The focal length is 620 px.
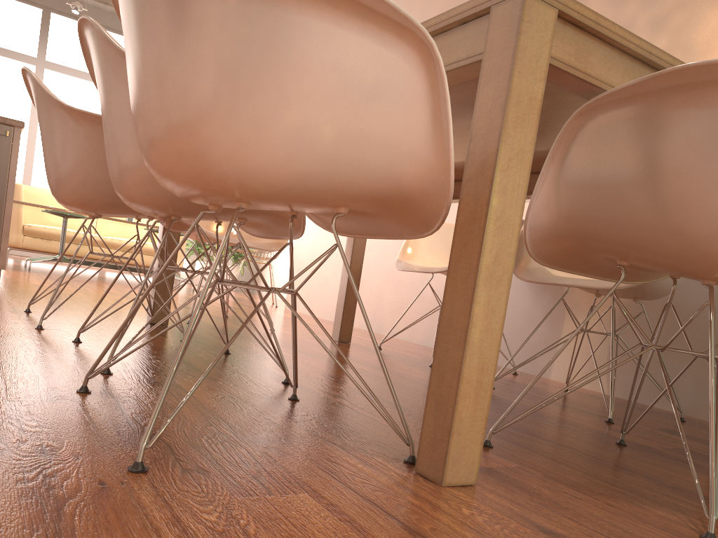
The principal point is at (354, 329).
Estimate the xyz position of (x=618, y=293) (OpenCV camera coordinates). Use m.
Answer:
(0.94, -0.13, 2.21)

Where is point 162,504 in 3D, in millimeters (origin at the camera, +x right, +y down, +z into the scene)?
(-235, 214, 755)

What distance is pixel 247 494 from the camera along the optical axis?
0.83m

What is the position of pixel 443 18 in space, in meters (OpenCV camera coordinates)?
(0.16, -0.56, 1.11)

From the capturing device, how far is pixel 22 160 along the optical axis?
7.78m

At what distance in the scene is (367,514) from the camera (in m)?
0.83

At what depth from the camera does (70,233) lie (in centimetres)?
648

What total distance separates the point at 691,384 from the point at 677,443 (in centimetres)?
76

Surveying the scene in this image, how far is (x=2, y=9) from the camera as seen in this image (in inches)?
293

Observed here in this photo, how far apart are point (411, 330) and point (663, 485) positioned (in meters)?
2.74

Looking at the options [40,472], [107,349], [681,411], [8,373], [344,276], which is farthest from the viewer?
[344,276]

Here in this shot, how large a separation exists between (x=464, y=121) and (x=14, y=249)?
234 inches

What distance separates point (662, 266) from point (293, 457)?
77 cm

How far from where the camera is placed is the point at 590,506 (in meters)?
1.02

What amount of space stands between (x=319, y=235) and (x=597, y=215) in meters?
4.07

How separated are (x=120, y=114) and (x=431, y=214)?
92 centimetres

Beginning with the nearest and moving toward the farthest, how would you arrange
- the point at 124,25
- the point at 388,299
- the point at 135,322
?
the point at 124,25 < the point at 135,322 < the point at 388,299

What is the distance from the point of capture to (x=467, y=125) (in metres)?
1.71

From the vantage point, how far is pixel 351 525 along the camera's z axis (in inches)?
30.8

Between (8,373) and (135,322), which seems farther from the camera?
(135,322)

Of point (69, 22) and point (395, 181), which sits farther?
point (69, 22)

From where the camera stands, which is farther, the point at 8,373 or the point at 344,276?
the point at 344,276

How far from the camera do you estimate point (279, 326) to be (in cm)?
362
